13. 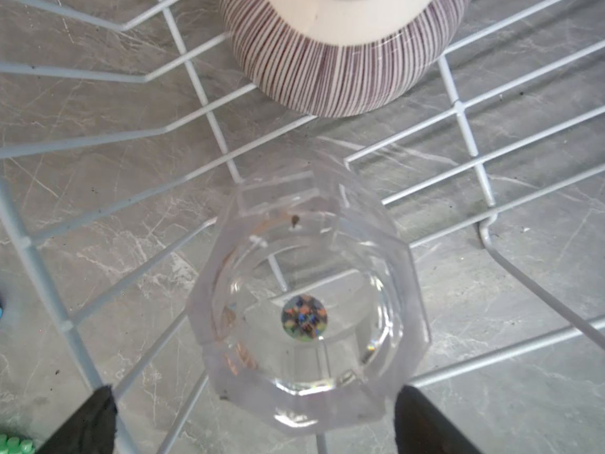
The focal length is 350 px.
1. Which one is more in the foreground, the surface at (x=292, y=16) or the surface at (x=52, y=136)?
The surface at (x=292, y=16) is nearer the lens.
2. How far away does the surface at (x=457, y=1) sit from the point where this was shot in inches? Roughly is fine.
Looks like 5 inches.
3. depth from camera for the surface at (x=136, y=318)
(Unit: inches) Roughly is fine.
Depth: 9 inches.
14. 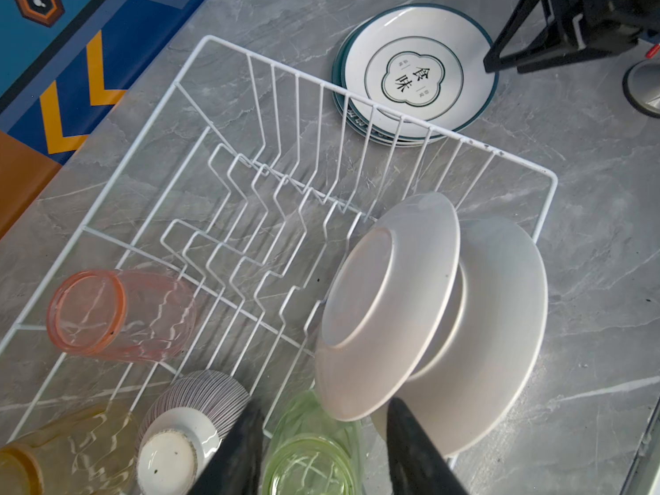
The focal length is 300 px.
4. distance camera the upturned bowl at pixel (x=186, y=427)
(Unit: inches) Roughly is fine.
9 inches, roughly.
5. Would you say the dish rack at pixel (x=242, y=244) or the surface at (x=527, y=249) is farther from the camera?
The dish rack at pixel (x=242, y=244) is further.
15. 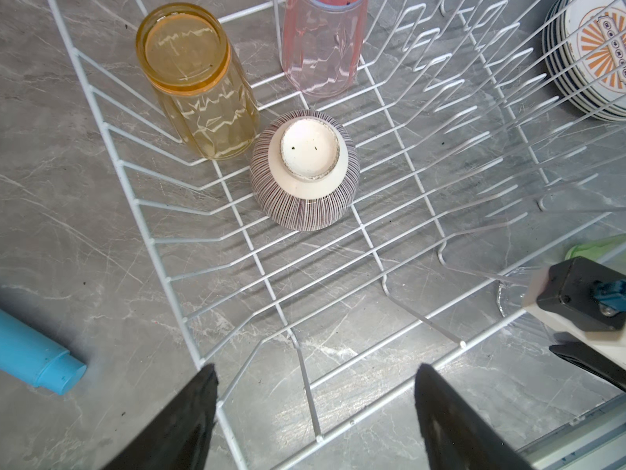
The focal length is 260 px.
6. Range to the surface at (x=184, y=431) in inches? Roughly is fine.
About 3 inches from the camera.
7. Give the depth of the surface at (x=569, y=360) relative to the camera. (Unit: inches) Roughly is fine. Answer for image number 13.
Estimated at 9 inches.
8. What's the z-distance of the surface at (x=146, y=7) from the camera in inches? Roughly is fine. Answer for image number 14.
The depth is 16 inches.
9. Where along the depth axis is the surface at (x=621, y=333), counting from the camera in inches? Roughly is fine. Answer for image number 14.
Looks like 12 inches.
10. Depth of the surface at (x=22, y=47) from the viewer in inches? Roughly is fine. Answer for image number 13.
Close to 7 inches.
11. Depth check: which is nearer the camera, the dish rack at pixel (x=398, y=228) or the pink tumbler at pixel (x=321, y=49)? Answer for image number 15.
The closer one is the pink tumbler.
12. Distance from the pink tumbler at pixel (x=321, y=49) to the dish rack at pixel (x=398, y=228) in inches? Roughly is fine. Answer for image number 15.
Close to 7 inches.
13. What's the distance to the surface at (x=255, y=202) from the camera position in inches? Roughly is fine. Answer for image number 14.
It's roughly 14 inches from the lens.
